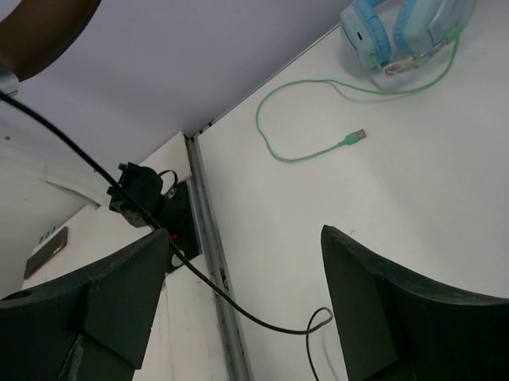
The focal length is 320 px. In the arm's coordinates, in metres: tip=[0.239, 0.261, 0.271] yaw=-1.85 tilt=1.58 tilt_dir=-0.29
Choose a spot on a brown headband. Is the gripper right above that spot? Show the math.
Brown headband: pixel (41, 28)
Where the gripper would land: (379, 349)
Offset right in the picture ≈ -0.073 m
Offset up in the picture ≈ 0.107 m
Picture right, in the arm's axes = (cos(yaw), sin(yaw)) = (cos(-1.85), sin(-1.85)) = (-0.276, -0.961)
Picture up, in the arm's axes = (-sin(yaw), cos(yaw)) = (0.961, -0.276)
Move = offset right × picture right + offset up × picture up = -0.073 × (-0.276, -0.961) + 0.107 × (0.961, -0.276) = (0.123, 0.041) m
Target = tip + move = (0.239, 0.261) + (0.123, 0.041) = (0.362, 0.302) m
Distance to move = √(0.123² + 0.041²) = 0.130 m
Lined up (within 0.02 m)? 0.130 ≥ 0.02, so no
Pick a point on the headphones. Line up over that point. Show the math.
Headphones: pixel (428, 24)
Where the gripper would land: (379, 349)
Offset right in the picture ≈ 0.183 m
Offset up in the picture ≈ 0.357 m
Picture right, in the arm's axes = (cos(yaw), sin(yaw)) = (cos(-1.85), sin(-1.85)) = (-0.276, -0.961)
Picture up, in the arm's axes = (-sin(yaw), cos(yaw)) = (0.961, -0.276)
Move = offset right × picture right + offset up × picture up = 0.183 × (-0.276, -0.961) + 0.357 × (0.961, -0.276) = (0.293, -0.274) m
Target = tip + move = (0.239, 0.261) + (0.293, -0.274) = (0.532, -0.013) m
Distance to move = √(0.293² + (-0.274)²) = 0.401 m
Lined up to begin with (within 0.02 m)? 0.401 ≥ 0.02, so no
